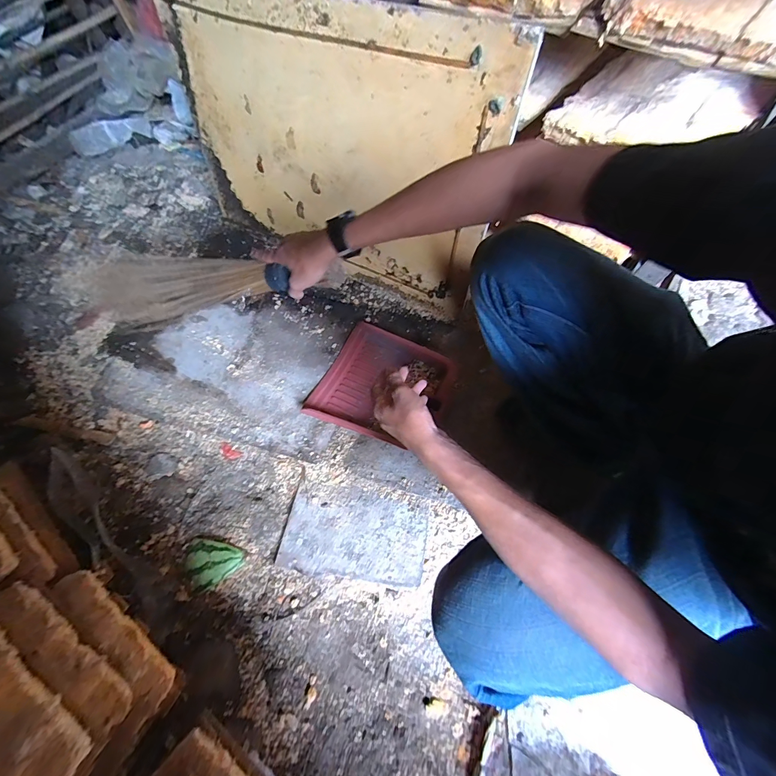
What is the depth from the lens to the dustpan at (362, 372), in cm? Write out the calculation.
Opposite edges: (328, 369), (439, 416)
Actual size across the line of sight ≈ 26.6 cm
Size in the image = √((439 - 328)² + (416 - 369)²) = 121 px
Focal length ≈ 350 px
Distance from the camera = focal length × actual size / size in the image = 350 × 26.6 / 121 = 76.9 cm
